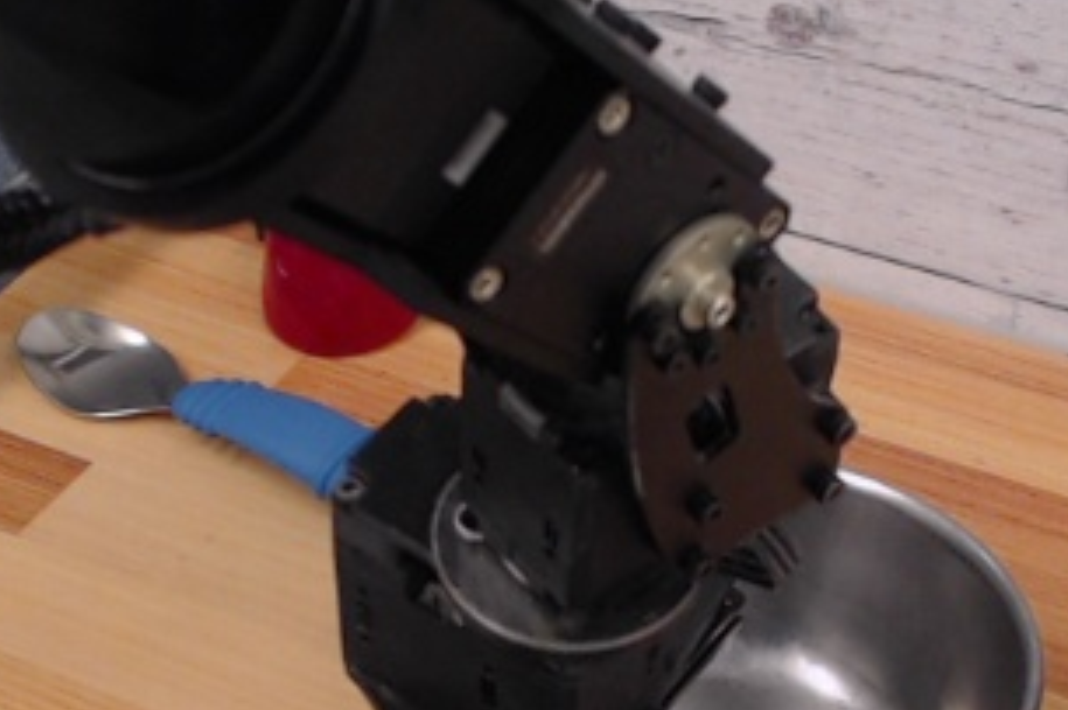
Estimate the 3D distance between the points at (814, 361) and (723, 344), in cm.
3.9
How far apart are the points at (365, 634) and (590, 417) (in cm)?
7.8
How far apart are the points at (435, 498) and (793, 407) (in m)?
0.061
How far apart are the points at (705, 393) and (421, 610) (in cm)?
7.6
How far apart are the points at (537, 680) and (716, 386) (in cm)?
6.8
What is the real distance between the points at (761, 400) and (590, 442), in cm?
2.3
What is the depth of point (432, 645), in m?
0.328
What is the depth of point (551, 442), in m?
0.276
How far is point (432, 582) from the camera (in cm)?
31.6
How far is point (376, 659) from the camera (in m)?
0.343
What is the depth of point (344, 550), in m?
0.325
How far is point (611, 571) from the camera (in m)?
0.297
